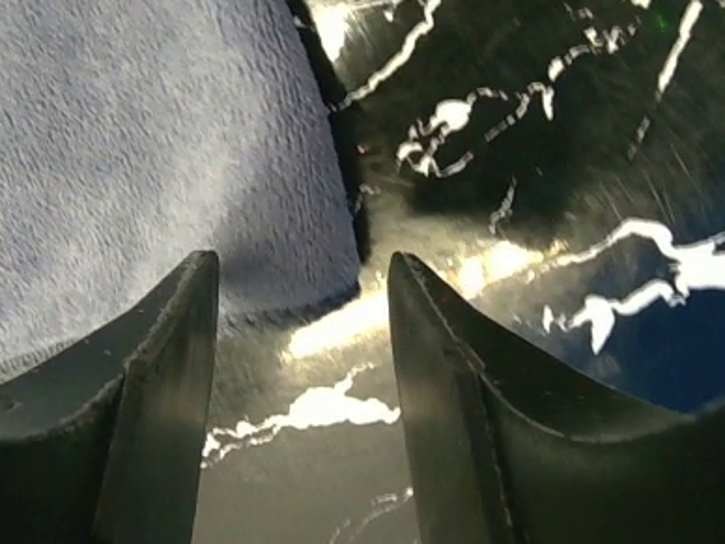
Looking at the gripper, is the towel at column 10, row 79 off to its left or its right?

left

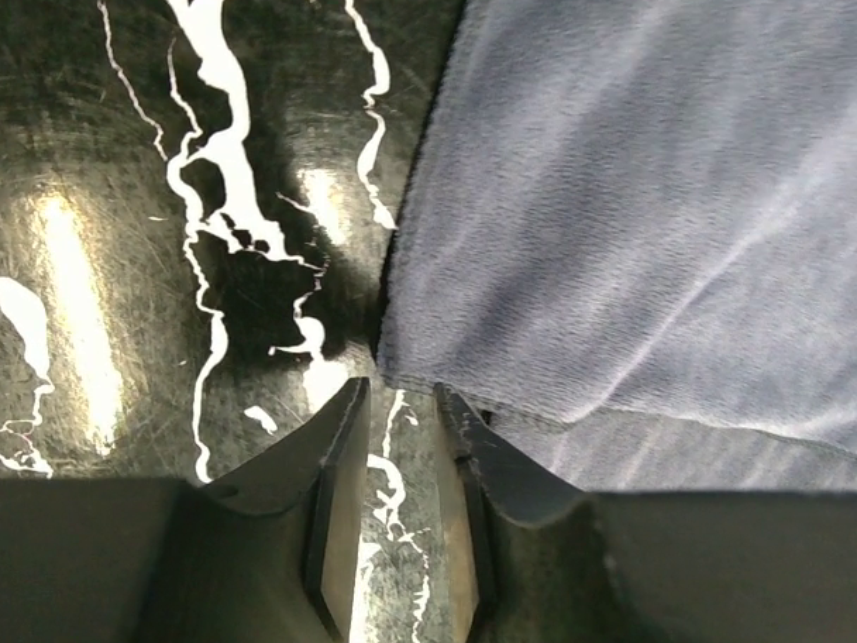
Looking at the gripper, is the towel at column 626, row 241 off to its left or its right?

right

